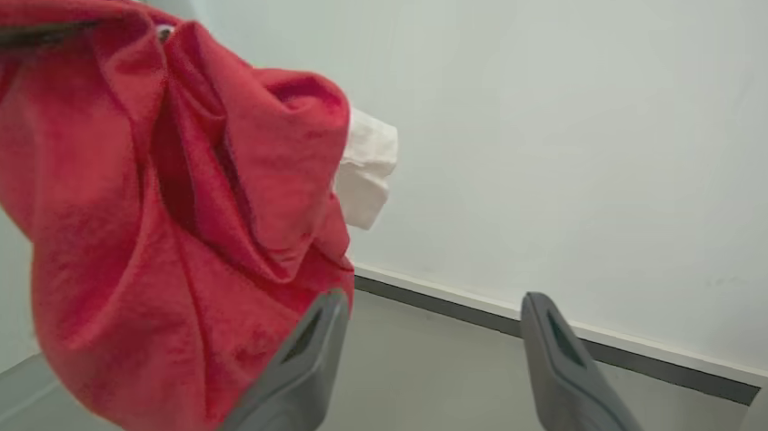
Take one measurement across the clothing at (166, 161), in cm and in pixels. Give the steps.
True size ≈ 12.0 cm
Edge pixels: (9, 215), (345, 100)
Size in the image = √((345 - 9)² + (215 - 100)²) = 355 px
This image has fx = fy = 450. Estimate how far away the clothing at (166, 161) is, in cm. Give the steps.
Depth = focal length × true size / size in the image = 450 × 12.0 / 355 = 15.2 cm
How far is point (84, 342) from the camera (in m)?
0.144
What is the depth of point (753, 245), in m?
0.597
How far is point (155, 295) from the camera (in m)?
0.149
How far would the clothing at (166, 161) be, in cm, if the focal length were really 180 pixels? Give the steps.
Depth = focal length × true size / size in the image = 180 × 12.0 / 355 = 6.1 cm
